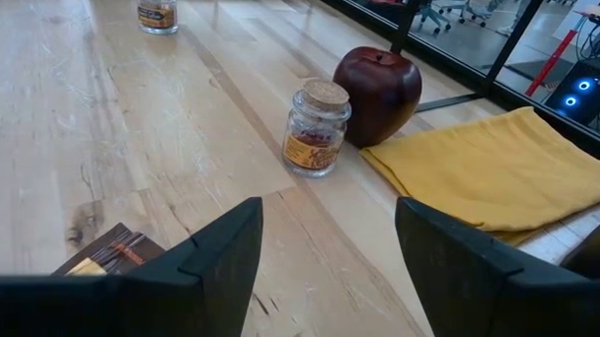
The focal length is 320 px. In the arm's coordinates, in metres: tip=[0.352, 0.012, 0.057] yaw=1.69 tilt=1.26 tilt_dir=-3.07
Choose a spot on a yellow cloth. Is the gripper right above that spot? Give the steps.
Yellow cloth: at (491, 169)
Going straight down, the gripper lands at: (302, 311)
Error right in the image ≈ 0.161 m
Error up in the image ≈ 0.132 m
Image right, in the arm's axes = (cos(yaw), sin(yaw)) = (cos(1.69), sin(1.69)) = (-0.119, 0.993)
Image up, in the arm's axes = (-sin(yaw), cos(yaw)) = (-0.993, -0.119)
Move = error right × image right + error up × image up = 0.161 × (-0.119, 0.993) + 0.132 × (-0.993, -0.119) = (-0.150, 0.144) m
New position = tip + move = (0.352, 0.012) + (-0.150, 0.144) = (0.202, 0.156) m
Length of the move = √((-0.150)² + 0.144²) = 0.208 m
Lined up (within 0.02 m)? 0.208 ≥ 0.02, so no
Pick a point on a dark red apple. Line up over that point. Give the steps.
Dark red apple: at (380, 94)
Going straight down, the gripper lands at: (302, 311)
Error right in the image ≈ 0.046 m
Error up in the image ≈ 0.128 m
Image right, in the arm's axes = (cos(yaw), sin(yaw)) = (cos(1.69), sin(1.69)) = (-0.119, 0.993)
Image up, in the arm's axes = (-sin(yaw), cos(yaw)) = (-0.993, -0.119)
Move = error right × image right + error up × image up = 0.046 × (-0.119, 0.993) + 0.128 × (-0.993, -0.119) = (-0.133, 0.030) m
New position = tip + move = (0.352, 0.012) + (-0.133, 0.030) = (0.219, 0.042) m
Length of the move = √((-0.133)² + 0.030²) = 0.136 m
Lined up before the move (within 0.02 m)? 0.136 ≥ 0.02, so no
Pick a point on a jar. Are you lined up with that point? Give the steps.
Jar: at (317, 127)
Going straight down, the gripper lands at: (302, 311)
Error right in the image ≈ 0.002 m
Error up in the image ≈ 0.098 m
Image right, in the arm's axes = (cos(yaw), sin(yaw)) = (cos(1.69), sin(1.69)) = (-0.119, 0.993)
Image up, in the arm's axes = (-sin(yaw), cos(yaw)) = (-0.993, -0.119)
Move = error right × image right + error up × image up = 0.002 × (-0.119, 0.993) + 0.098 × (-0.993, -0.119) = (-0.098, -0.010) m
New position = tip + move = (0.352, 0.012) + (-0.098, -0.010) = (0.254, 0.002) m
Length of the move = √((-0.098)² + (-0.010)²) = 0.099 m
Lined up (within 0.02 m)? 0.099 ≥ 0.02, so no
